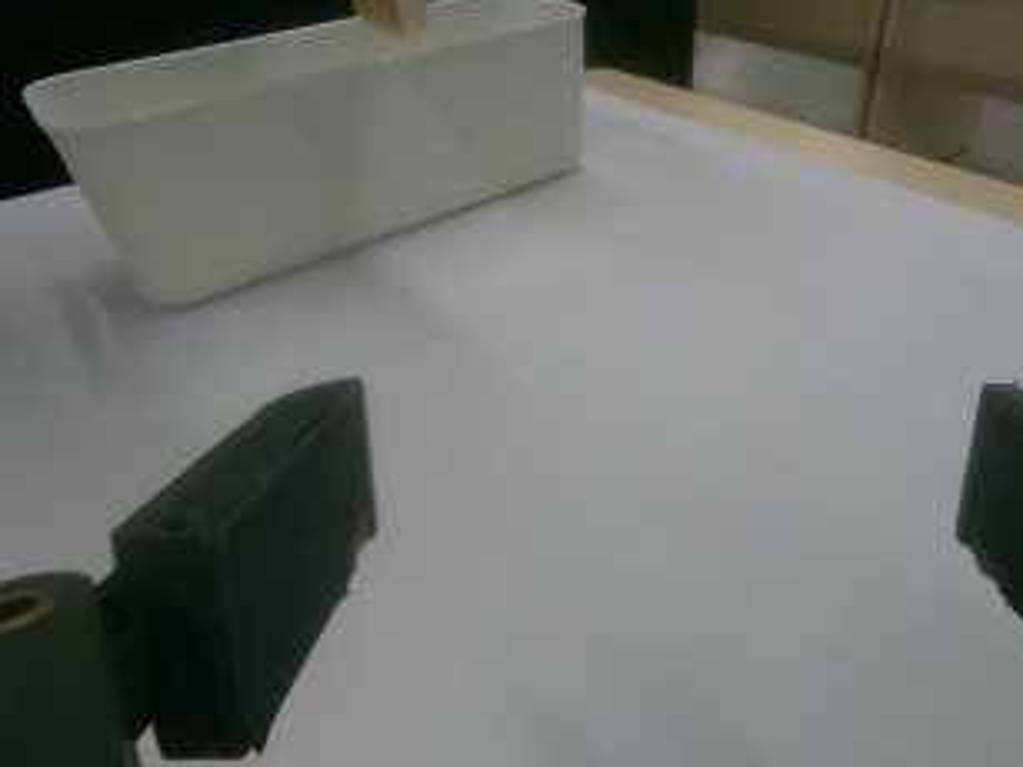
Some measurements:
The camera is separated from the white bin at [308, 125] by 34.4 centimeters.
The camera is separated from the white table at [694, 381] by 29.5 centimeters.
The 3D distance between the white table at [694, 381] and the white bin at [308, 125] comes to 22.0 centimeters.
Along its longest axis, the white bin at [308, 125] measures 25.8 centimeters.
